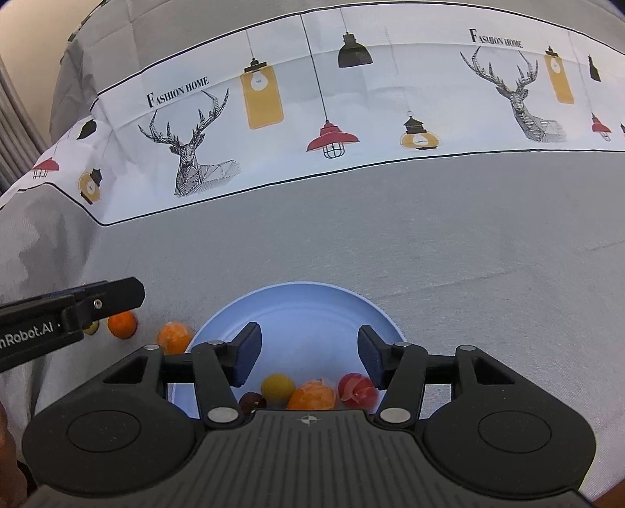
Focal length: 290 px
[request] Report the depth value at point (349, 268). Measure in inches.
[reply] About 11.7 in
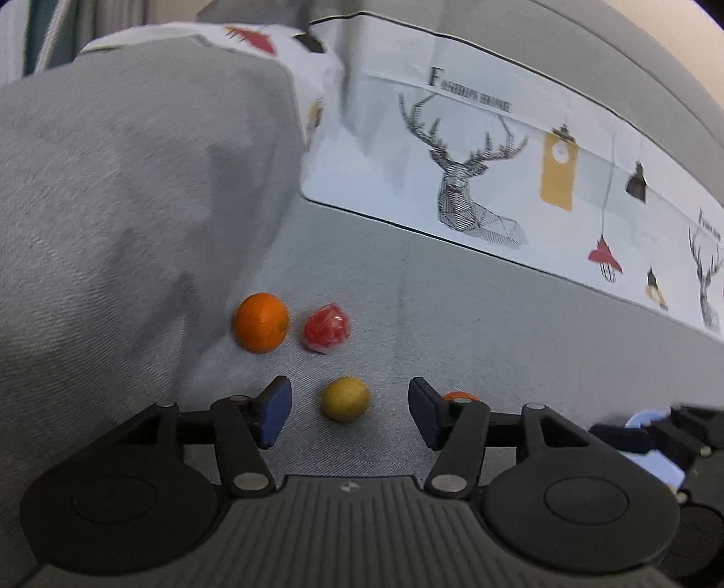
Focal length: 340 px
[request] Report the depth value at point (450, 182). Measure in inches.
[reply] About 15.6 in
